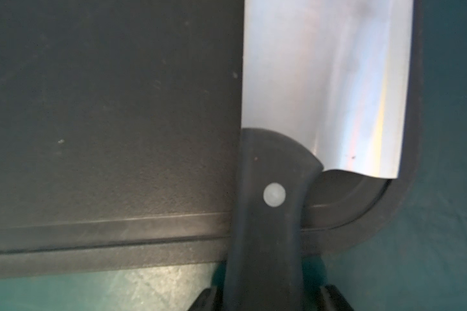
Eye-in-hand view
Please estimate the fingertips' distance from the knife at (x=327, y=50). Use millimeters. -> approximately 103 millimeters
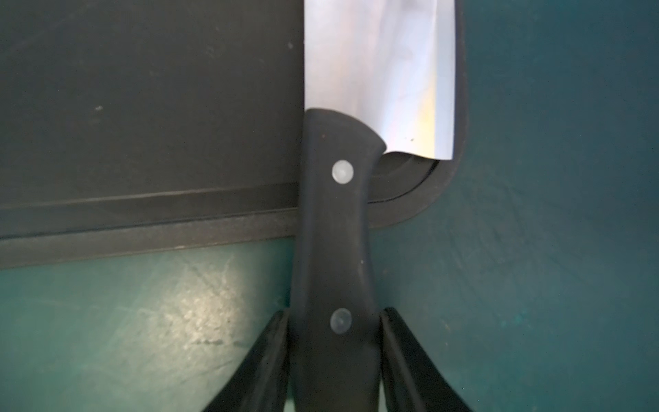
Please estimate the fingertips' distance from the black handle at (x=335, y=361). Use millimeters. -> approximately 18 millimeters
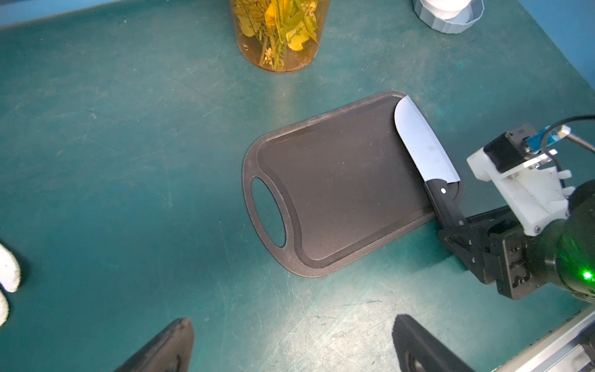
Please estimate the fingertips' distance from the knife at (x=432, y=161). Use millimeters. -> approximately 316 millimeters
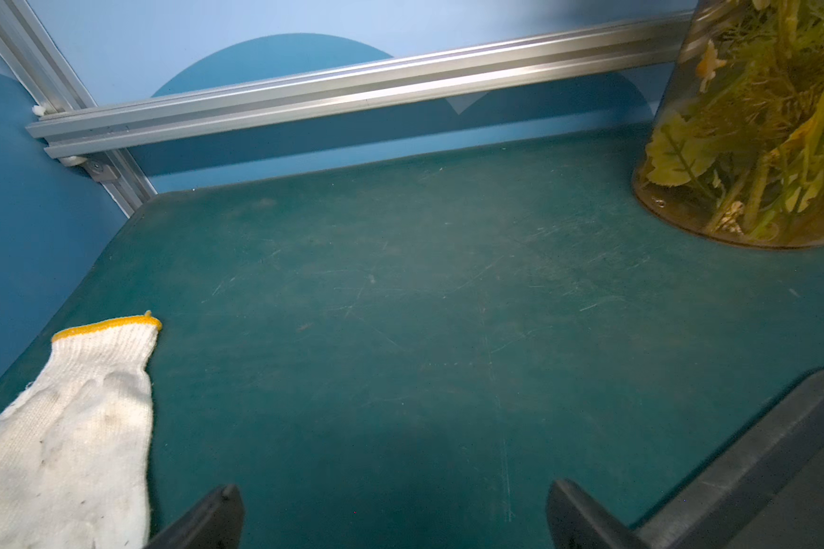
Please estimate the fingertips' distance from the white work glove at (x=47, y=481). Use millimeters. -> approximately 198 millimeters
